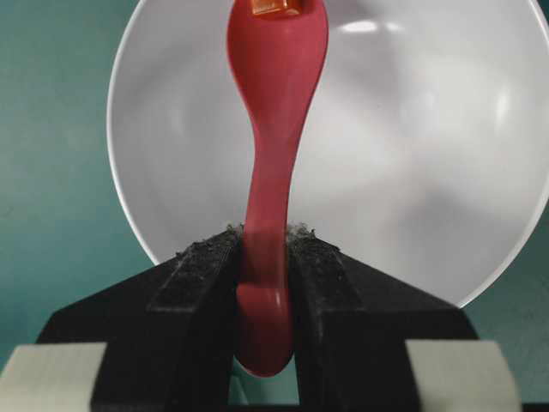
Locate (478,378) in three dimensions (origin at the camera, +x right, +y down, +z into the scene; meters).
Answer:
(0.026, 0.021, 0.071)

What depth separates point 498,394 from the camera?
0.225 ft

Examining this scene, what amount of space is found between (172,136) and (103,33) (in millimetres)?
82

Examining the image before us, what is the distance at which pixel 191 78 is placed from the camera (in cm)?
22.1

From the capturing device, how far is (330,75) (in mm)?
232

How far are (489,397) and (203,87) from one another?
18.2 centimetres

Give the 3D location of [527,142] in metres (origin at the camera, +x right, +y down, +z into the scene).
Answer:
(0.086, -0.024, 0.187)

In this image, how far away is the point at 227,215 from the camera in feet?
0.757

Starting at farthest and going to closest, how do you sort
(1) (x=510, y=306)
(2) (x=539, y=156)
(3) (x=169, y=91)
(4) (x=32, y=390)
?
(1) (x=510, y=306) → (3) (x=169, y=91) → (2) (x=539, y=156) → (4) (x=32, y=390)

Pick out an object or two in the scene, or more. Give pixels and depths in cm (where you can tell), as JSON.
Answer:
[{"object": "spoon", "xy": [272, 128], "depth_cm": 15.9}, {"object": "red block", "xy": [274, 8]}, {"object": "bowl", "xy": [447, 172], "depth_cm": 21.8}]

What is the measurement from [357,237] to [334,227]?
0.011 meters

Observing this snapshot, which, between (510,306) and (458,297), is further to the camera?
(510,306)

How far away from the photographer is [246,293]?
0.140 metres

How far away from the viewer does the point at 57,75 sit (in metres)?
0.275

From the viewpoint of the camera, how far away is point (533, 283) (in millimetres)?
246

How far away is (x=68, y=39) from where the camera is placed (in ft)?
0.883

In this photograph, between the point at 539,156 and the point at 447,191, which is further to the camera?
the point at 447,191

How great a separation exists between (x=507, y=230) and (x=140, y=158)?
0.437ft
